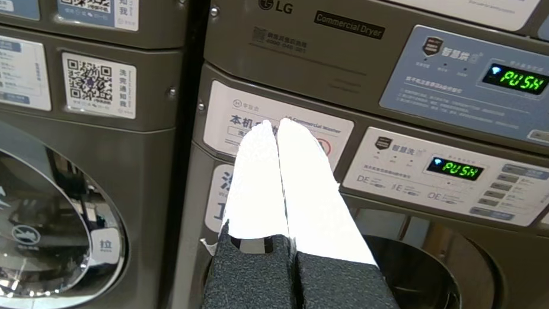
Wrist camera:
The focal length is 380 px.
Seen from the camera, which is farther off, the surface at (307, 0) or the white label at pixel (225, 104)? white label at pixel (225, 104)
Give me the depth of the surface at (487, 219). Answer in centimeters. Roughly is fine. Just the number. 60
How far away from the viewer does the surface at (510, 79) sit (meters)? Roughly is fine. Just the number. 0.46
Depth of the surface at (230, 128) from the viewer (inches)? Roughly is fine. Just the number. 21
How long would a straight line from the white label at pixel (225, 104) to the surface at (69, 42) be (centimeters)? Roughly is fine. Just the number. 22
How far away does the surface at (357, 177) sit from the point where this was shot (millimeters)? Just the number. 558
